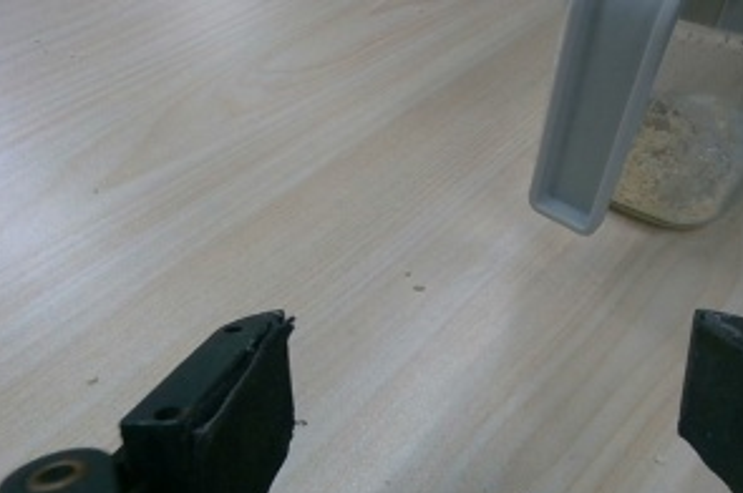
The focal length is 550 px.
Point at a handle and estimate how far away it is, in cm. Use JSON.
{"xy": [618, 31], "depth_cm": 12.1}
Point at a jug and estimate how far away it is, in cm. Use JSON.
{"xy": [741, 46], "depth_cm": 13.3}
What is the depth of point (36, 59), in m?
0.247
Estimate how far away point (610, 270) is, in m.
0.178
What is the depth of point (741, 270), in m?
0.179
